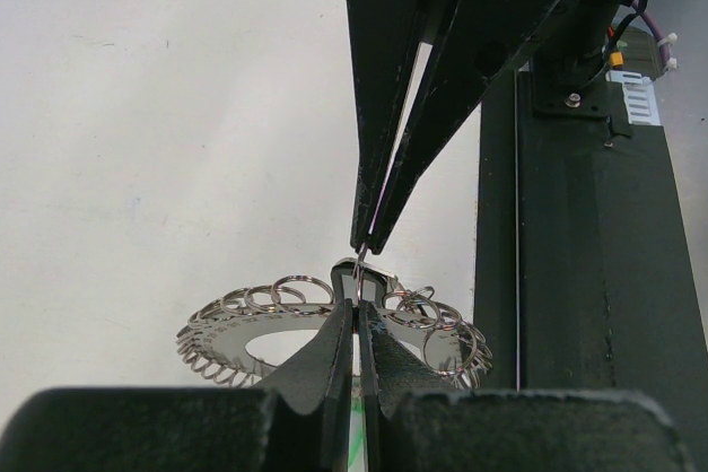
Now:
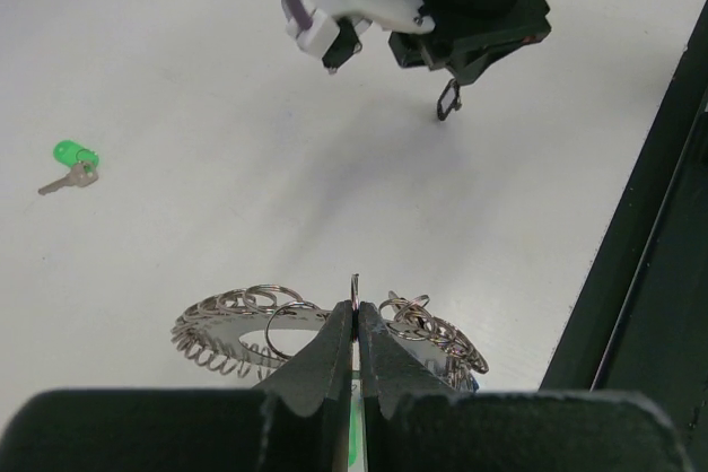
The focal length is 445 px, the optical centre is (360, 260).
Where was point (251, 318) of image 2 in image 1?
moved
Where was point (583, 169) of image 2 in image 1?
[437, 157]
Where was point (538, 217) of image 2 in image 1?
[413, 216]
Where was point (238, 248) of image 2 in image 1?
[127, 359]
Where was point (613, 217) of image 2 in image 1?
[479, 191]
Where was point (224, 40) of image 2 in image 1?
[41, 146]
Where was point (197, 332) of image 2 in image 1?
moved
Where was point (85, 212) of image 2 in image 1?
out of view
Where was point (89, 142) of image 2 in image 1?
out of view
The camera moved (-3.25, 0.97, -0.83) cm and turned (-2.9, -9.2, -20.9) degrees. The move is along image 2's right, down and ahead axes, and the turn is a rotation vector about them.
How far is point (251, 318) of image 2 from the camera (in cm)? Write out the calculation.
In image 1: it moved, so can't triangulate
Depth ~ 18.3 cm
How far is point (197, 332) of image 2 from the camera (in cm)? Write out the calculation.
In image 1: it moved, so can't triangulate
Depth ~ 19.7 cm
